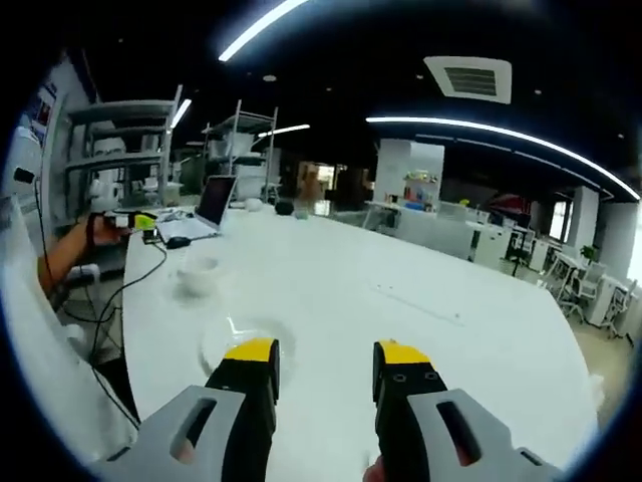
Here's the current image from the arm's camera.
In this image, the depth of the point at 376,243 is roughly 0.97 m.
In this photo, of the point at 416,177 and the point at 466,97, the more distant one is the point at 416,177.
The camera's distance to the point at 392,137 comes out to 5.01 m.
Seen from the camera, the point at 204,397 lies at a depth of 0.05 m.
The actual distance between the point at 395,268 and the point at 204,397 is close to 0.70 m.
